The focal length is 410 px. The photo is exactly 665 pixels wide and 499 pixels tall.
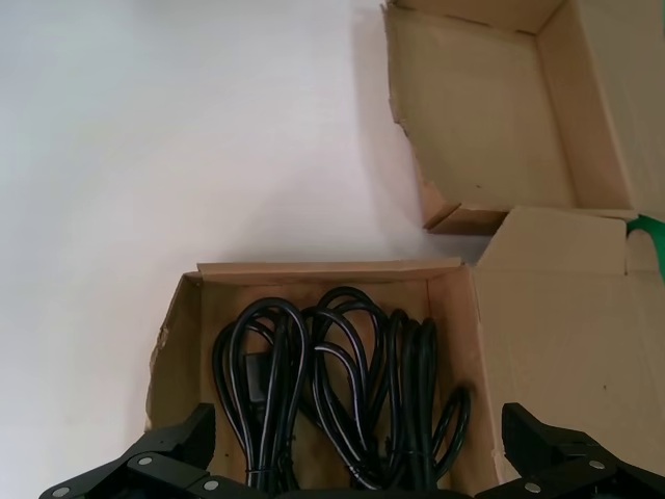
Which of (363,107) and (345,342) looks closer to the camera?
(345,342)

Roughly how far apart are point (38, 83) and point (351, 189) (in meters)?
0.250

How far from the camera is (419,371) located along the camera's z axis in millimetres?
258

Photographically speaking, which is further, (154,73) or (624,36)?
(624,36)

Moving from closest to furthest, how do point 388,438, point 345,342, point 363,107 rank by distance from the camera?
1. point 388,438
2. point 345,342
3. point 363,107

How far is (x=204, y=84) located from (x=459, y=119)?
0.233 m

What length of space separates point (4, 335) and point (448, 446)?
295 mm

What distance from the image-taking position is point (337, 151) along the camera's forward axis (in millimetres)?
346

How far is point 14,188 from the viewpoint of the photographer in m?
0.276

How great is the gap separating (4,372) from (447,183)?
349 mm

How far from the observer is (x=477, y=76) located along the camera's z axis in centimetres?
40.7

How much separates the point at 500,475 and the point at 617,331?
164 millimetres

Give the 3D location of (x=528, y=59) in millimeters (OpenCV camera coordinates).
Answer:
(209, -206, 434)

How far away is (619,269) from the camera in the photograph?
1.137ft

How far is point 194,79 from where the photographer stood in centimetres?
33.4

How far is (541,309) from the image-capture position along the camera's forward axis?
30.2cm

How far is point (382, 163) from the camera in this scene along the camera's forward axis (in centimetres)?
35.4

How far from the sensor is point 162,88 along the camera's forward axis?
0.324 m

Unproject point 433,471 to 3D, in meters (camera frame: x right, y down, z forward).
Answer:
(0.057, 0.127, 0.234)

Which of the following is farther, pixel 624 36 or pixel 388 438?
pixel 624 36

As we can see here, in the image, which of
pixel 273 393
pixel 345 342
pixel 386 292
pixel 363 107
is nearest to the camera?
pixel 273 393

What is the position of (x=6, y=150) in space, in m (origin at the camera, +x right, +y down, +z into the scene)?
(-0.230, -0.071, 0.282)

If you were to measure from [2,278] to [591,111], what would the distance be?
49.8cm
